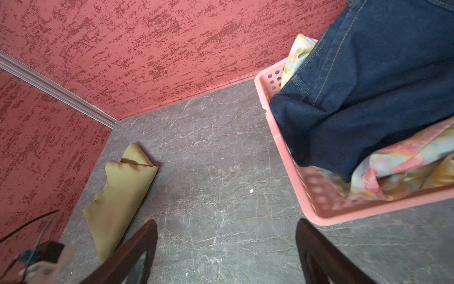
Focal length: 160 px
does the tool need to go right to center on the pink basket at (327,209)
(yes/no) Yes
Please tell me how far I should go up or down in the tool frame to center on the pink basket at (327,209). Down: 0.103m
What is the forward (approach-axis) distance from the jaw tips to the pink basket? 0.105m
